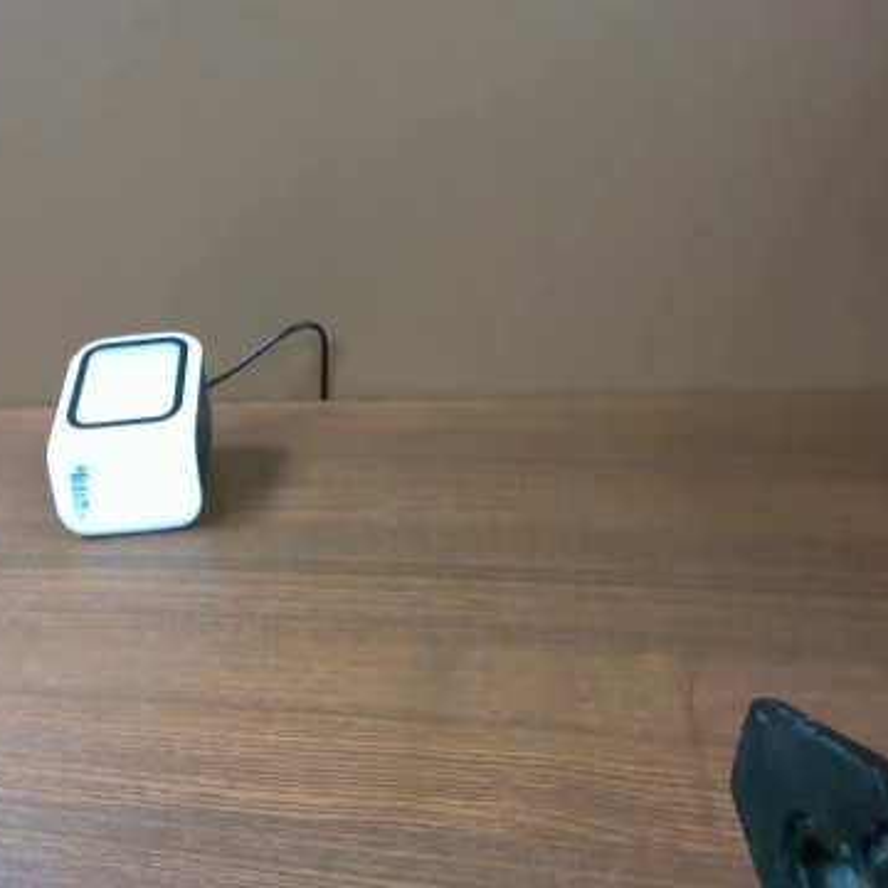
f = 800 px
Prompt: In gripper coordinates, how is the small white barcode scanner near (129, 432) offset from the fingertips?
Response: left 133 millimeters, down 120 millimeters, forward 359 millimeters

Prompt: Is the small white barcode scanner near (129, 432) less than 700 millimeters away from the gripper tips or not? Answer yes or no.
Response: yes

